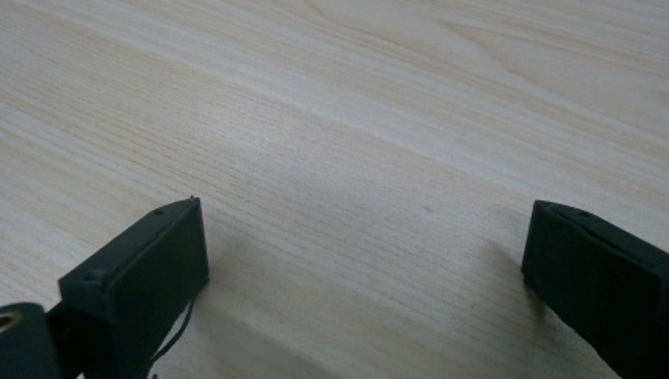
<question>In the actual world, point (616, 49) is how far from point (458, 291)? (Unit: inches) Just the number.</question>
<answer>5.1</answer>
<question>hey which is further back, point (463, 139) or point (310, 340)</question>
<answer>point (463, 139)</answer>
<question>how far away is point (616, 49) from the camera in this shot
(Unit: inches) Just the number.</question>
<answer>5.7</answer>
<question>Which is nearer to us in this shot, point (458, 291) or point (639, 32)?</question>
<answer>point (458, 291)</answer>
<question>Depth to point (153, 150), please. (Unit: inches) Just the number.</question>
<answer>4.7</answer>
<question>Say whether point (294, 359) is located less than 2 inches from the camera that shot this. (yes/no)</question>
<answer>no</answer>
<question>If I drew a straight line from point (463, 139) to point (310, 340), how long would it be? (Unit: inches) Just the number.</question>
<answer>3.3</answer>
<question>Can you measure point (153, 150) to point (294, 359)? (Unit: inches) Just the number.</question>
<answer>3.3</answer>
